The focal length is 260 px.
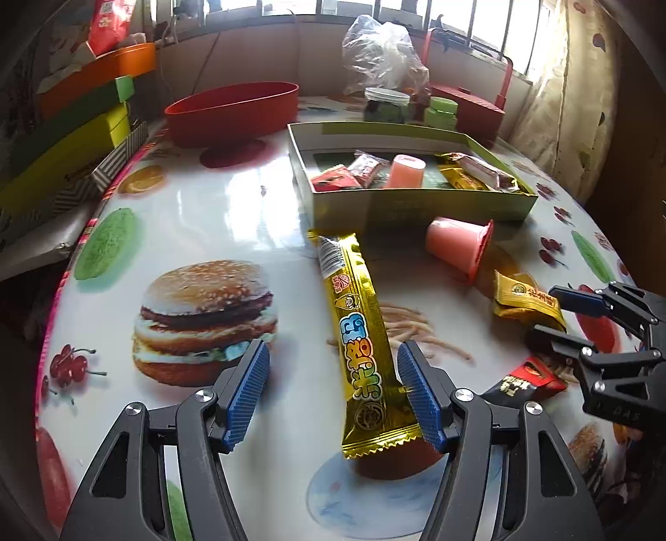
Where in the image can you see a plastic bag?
(383, 53)

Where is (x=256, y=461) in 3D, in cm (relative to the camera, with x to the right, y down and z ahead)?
(-3.5, 8.4, 9.4)

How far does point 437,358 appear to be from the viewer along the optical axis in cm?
13.2

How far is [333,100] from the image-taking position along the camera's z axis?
45.1cm

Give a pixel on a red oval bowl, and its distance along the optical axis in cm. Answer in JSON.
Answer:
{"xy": [232, 110], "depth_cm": 24.7}

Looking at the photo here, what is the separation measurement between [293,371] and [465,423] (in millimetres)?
87

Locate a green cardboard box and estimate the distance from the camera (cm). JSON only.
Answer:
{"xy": [416, 204], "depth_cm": 17.6}

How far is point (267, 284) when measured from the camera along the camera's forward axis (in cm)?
15.4

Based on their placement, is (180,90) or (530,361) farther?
(180,90)

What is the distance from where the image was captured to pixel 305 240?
0.585ft

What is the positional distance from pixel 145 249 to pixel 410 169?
0.710ft

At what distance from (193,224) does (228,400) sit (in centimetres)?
15.9

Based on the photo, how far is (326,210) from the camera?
0.538ft

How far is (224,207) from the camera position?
0.197 meters

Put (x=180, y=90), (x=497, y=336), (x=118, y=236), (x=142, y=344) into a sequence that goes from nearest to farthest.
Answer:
(x=142, y=344) < (x=497, y=336) < (x=118, y=236) < (x=180, y=90)

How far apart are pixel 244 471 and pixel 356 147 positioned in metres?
0.316

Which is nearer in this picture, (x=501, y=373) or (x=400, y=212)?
(x=501, y=373)

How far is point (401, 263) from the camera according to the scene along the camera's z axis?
0.172m

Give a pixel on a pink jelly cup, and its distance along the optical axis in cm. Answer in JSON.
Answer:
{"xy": [457, 247], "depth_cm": 15.2}

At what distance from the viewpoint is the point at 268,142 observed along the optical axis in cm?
28.3

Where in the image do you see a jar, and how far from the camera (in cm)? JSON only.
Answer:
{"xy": [385, 103], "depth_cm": 31.2}

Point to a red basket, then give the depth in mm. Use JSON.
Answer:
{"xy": [465, 107], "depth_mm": 375}

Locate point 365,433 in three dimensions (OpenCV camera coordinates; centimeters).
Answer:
(1.4, 6.5, 9.4)
